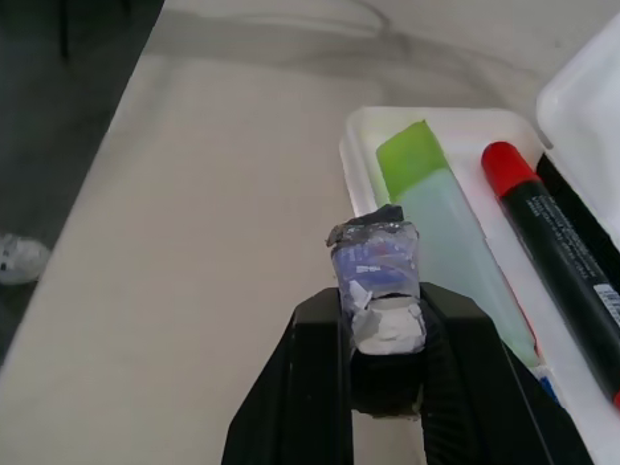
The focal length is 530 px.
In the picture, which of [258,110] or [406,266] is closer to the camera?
[406,266]

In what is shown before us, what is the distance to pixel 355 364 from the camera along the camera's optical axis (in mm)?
81

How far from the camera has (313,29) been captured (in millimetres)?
341

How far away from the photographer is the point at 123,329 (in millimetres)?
173

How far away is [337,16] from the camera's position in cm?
35.6

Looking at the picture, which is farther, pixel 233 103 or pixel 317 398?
pixel 233 103

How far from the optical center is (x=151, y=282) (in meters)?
0.187

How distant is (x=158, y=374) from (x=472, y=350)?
117 millimetres

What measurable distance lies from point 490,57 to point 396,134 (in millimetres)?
146

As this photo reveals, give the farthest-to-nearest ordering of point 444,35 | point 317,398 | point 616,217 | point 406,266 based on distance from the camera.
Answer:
point 444,35
point 616,217
point 406,266
point 317,398

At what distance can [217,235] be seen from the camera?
0.207 meters

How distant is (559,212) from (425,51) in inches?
6.70

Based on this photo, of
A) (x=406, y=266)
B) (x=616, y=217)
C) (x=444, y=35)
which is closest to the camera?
(x=406, y=266)

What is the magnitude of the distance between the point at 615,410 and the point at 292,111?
196 millimetres

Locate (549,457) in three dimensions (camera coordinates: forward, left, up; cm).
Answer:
(5.8, -2.8, -2.6)

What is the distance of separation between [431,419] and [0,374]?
0.457 ft

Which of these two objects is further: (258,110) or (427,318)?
(258,110)

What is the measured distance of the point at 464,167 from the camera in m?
0.242

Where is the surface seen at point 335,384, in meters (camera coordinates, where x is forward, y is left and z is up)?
(0.067, -0.003, -0.020)

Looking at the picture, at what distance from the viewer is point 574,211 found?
20.6 centimetres

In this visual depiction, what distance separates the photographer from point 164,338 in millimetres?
171

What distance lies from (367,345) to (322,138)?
0.613 feet

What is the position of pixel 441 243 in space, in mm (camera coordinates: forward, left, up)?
(183, -47, -4)
